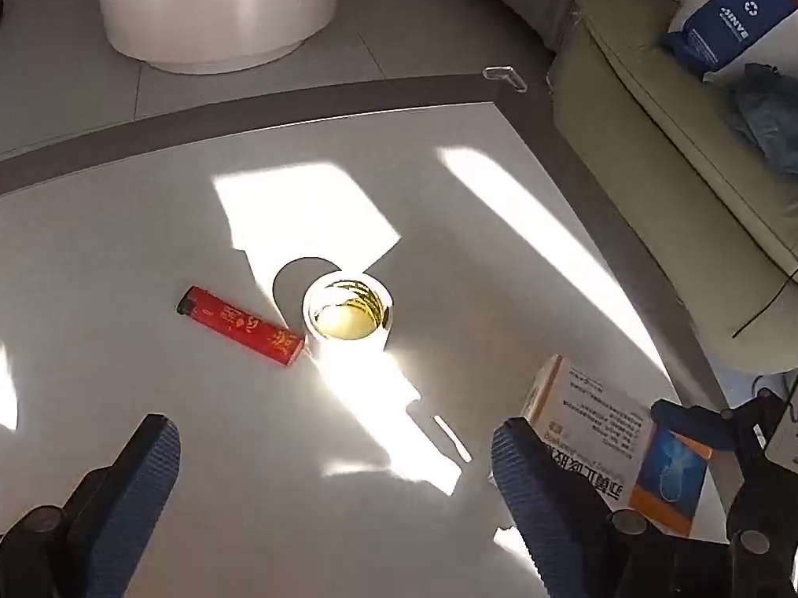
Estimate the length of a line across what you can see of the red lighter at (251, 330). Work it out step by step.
Real size ≈ 7.8 cm
Opposite edges: (181, 298), (299, 353)
Apparent size = √((299 - 181)² + (353 - 298)²) = 130 px
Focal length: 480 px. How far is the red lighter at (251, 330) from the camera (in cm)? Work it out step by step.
Distance = focal length × real size / apparent size = 480 × 7.8 / 130 = 28.8 cm
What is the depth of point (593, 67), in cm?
90.0
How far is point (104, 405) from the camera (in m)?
0.25
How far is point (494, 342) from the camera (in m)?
0.28
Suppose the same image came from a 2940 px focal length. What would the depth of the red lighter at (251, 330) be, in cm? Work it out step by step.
Distance = focal length × real size / apparent size = 2940 × 7.8 / 130 = 176.4 cm
